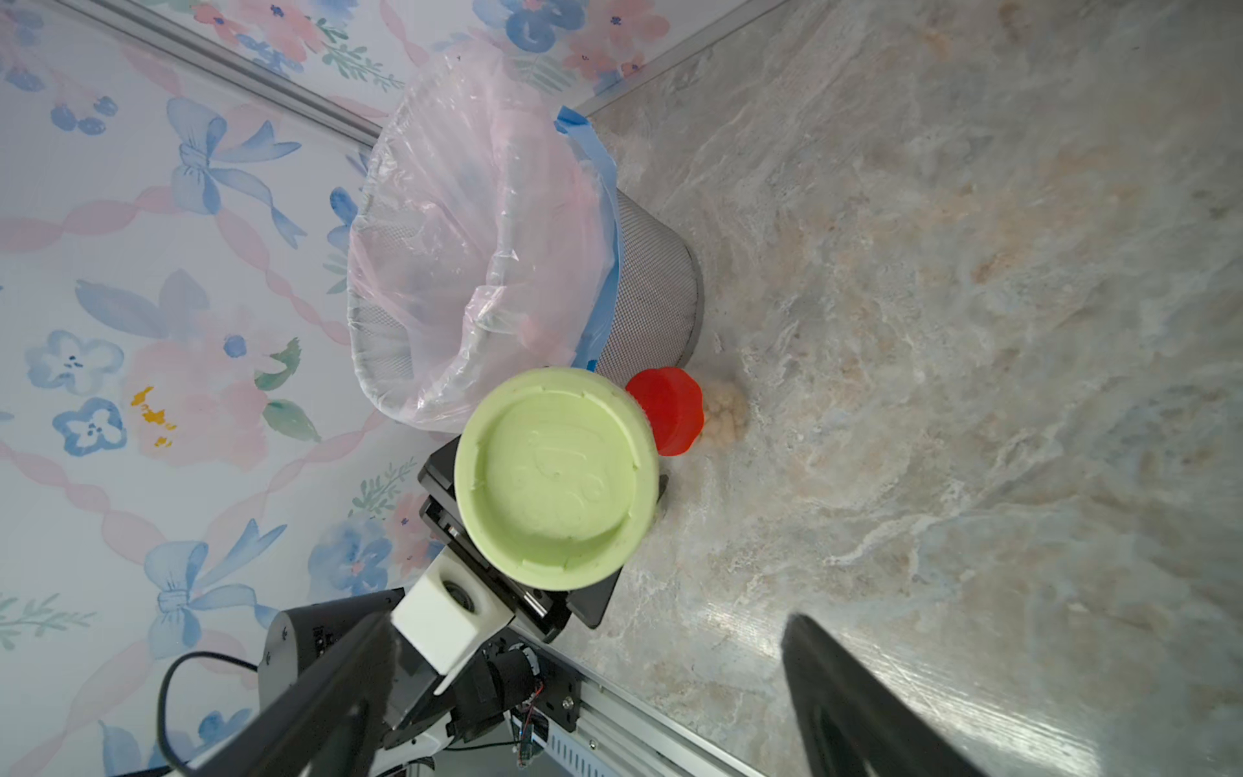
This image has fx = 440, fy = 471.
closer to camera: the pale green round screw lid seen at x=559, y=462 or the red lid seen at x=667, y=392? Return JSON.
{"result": "pale green round screw lid"}
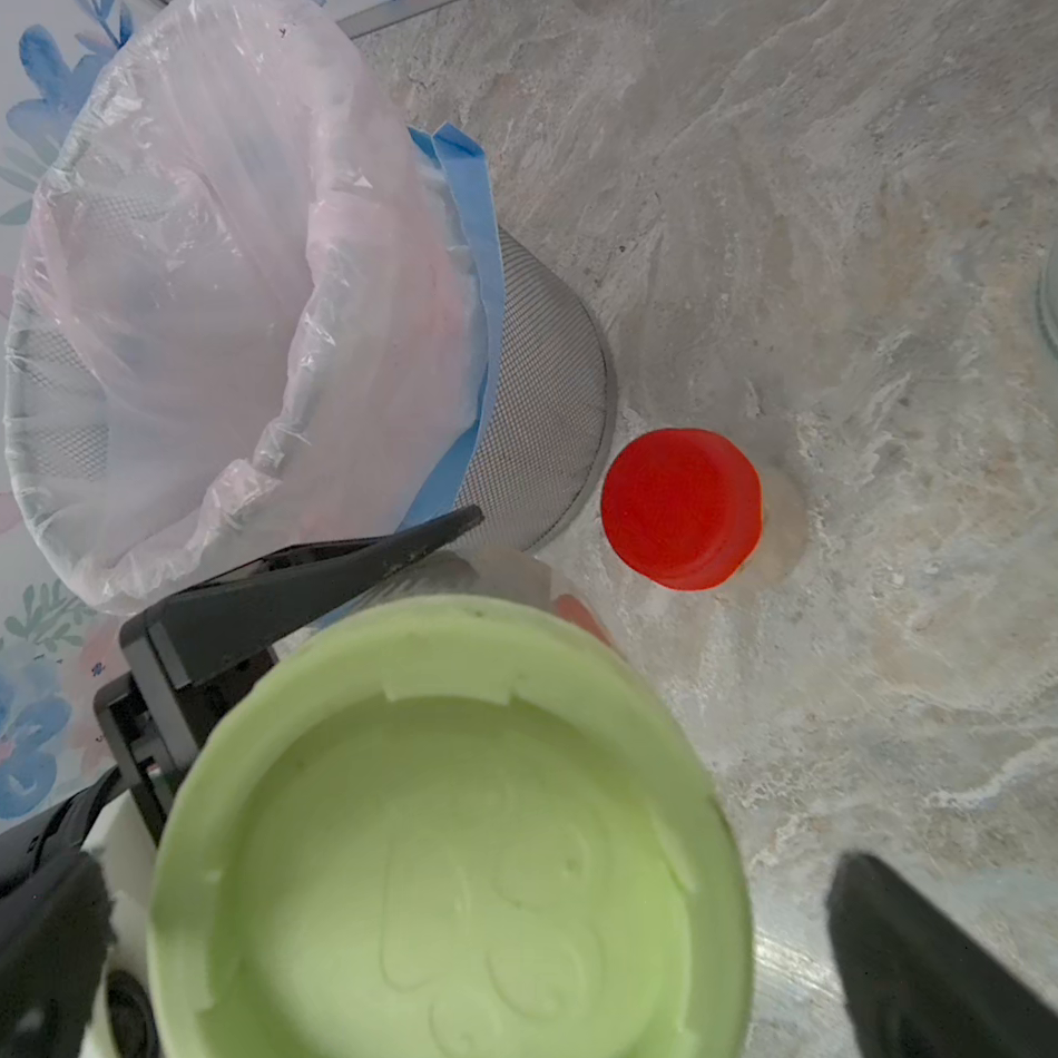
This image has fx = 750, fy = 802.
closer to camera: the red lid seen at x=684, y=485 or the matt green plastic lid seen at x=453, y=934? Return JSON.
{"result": "matt green plastic lid"}
